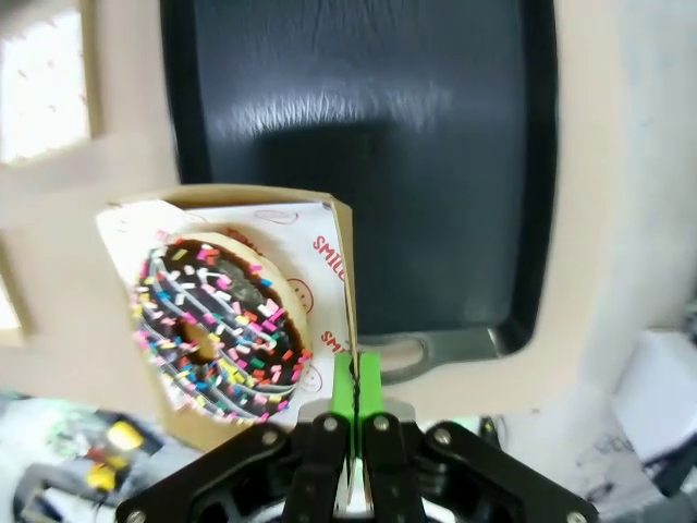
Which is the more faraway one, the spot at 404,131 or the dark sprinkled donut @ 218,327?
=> spot at 404,131
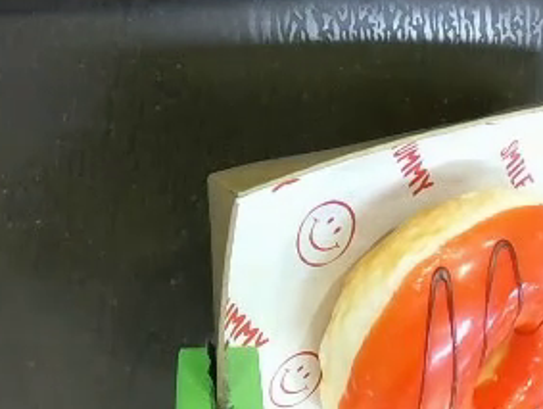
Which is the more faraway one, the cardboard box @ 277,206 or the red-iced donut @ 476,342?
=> red-iced donut
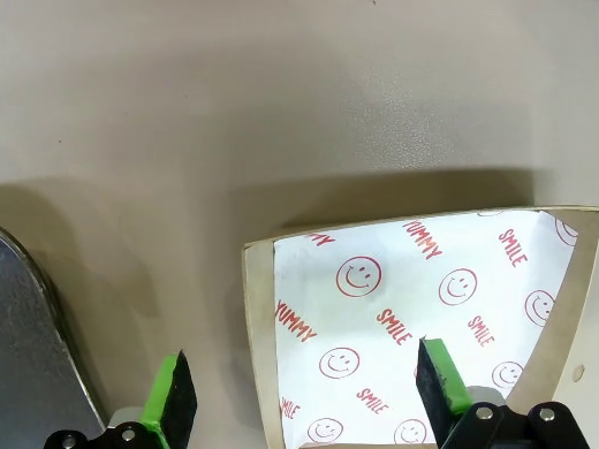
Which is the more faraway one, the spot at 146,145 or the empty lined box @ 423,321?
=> empty lined box @ 423,321
